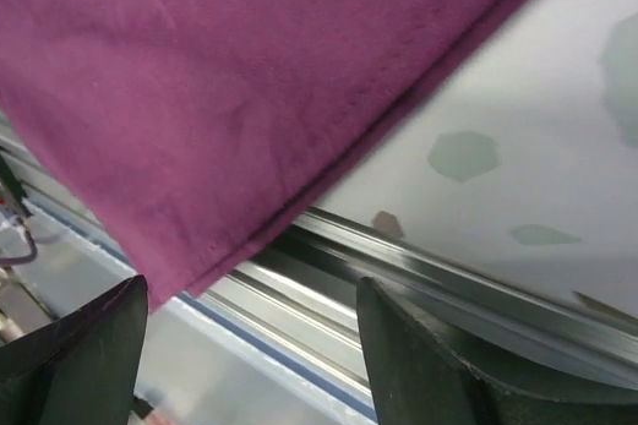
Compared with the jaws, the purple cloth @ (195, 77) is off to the left.
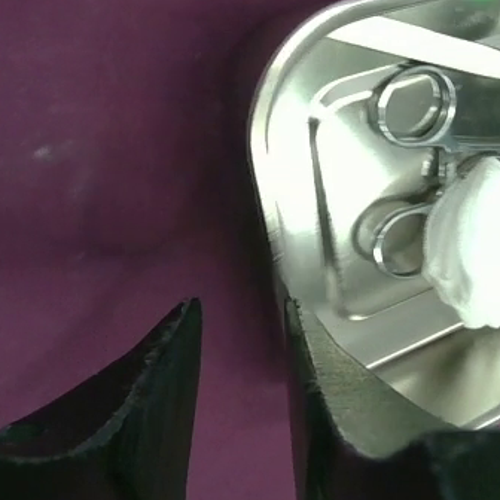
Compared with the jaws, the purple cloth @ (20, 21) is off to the left.
